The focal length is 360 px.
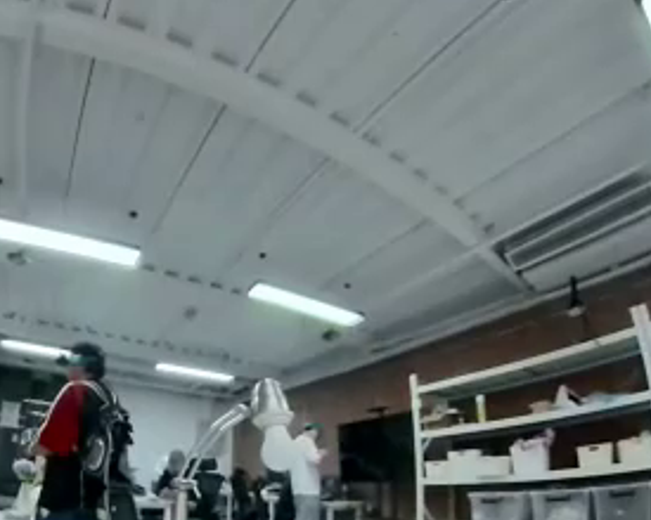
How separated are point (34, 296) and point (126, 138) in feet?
8.48

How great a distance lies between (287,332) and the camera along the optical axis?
4.69 metres

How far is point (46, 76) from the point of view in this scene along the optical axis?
1553mm

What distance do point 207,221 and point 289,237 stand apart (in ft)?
2.28

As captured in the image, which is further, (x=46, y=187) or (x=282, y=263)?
(x=282, y=263)

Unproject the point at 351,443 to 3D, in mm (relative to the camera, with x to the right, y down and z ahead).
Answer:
(424, 2152, 4110)

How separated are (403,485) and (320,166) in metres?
3.23

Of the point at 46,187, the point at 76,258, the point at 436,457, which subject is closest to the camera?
the point at 46,187

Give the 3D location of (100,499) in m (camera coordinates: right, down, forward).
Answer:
(-0.969, 1.070, 1.150)

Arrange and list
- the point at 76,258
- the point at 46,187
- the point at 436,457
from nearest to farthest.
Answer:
the point at 46,187 < the point at 76,258 < the point at 436,457

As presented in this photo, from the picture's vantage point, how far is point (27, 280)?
2.91 metres

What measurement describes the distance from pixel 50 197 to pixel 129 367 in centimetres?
337.1

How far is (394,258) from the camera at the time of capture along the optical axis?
11.425 ft

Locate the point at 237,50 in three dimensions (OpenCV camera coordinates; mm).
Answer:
(-360, -1066, 1782)

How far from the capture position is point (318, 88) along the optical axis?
6.703 ft

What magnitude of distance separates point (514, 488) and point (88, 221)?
419.2 cm

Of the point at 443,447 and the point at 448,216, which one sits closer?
the point at 448,216

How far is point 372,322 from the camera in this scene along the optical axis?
15.043ft

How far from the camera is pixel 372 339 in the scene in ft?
16.29

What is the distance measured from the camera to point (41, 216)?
90.33 inches

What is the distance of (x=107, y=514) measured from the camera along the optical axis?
1.12 meters

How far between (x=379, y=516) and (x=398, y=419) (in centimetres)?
111.6

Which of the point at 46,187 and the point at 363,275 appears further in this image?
the point at 363,275
